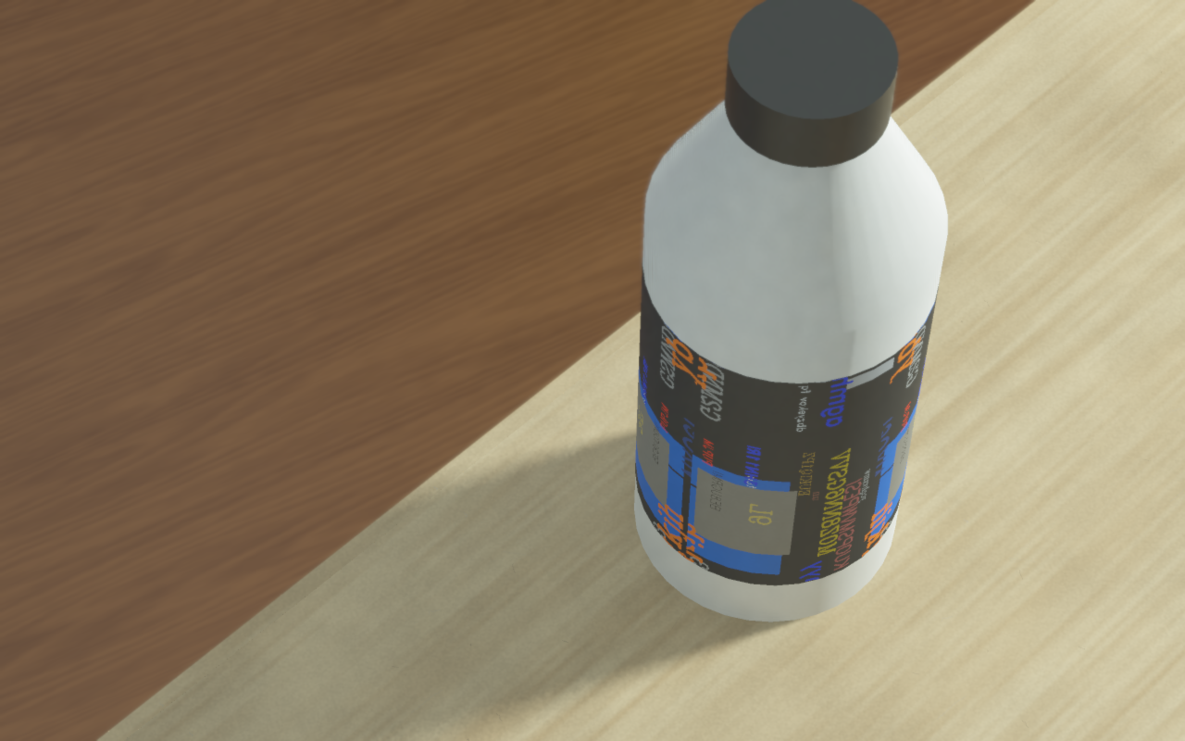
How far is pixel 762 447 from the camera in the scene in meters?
0.534

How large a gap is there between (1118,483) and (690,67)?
68.80 inches

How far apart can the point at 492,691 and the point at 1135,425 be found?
0.158 meters

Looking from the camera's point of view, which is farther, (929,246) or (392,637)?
(392,637)

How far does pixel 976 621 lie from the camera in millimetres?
587

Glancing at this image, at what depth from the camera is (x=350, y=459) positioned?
2098 millimetres

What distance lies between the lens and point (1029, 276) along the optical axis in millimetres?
641

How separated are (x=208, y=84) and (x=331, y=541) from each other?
1.540 ft

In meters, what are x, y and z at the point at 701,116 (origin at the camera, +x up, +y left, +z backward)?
(0.212, -0.091, -2.301)

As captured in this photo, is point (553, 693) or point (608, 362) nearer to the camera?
point (553, 693)

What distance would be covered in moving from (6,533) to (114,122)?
405 mm

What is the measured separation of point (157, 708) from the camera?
0.574 metres

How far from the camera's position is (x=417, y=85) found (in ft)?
7.606

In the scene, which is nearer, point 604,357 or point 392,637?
point 392,637

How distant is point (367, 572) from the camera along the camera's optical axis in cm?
59.3

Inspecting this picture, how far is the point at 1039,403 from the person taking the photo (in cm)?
62.0

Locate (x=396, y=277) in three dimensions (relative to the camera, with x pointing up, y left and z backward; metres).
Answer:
(0.074, 0.156, -2.200)

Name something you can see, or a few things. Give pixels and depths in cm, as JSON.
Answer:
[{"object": "bottle", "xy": [785, 320], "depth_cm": 50.2}]
